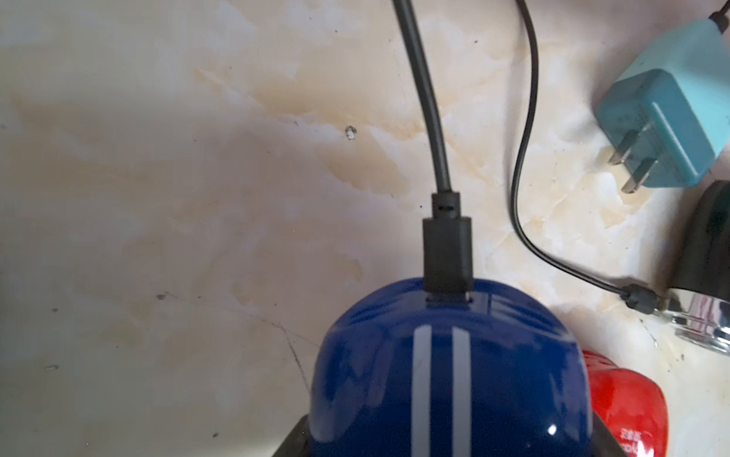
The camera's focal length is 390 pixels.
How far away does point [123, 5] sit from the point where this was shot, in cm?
11.2 centimeters

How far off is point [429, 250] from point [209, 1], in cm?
9.0 centimeters

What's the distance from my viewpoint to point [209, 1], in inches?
4.5 inches

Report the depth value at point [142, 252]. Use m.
0.117 meters

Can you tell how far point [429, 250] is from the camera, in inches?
3.0 inches

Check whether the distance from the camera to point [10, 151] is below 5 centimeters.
Nope

